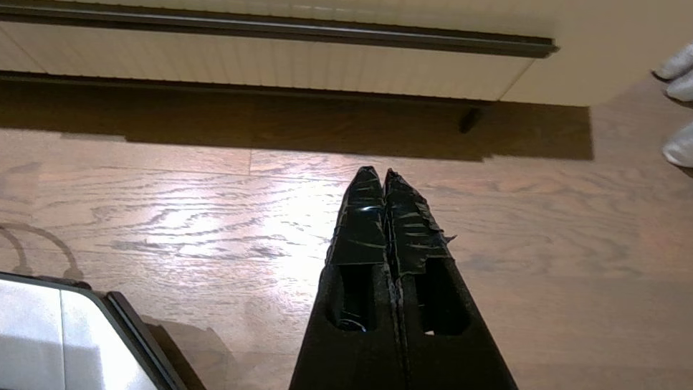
Query: From the point at (622, 38), how far is the dark strip at (249, 24)? Report lengths in millimetres. Digits only.
Result: 375
Query: How much distance separates the camera from the dark strip at (249, 24)? Report lengths in millimetres. Digits only.
Result: 464
Query: Looking at this photo, what's the depth of the point at (151, 131)? Report lengths in millimetres. Digits only.
Result: 708
Query: Which is the more faraway one, the point at (622, 38) or the point at (679, 333)?
Result: point at (679, 333)
Query: Give me the depth of the point at (173, 290). Report lengths in millimetres. Digits only.
Result: 652
Query: From where this photo was taken, how far away is the point at (18, 158)? Report lengths in millimetres. Digits only.
Result: 682
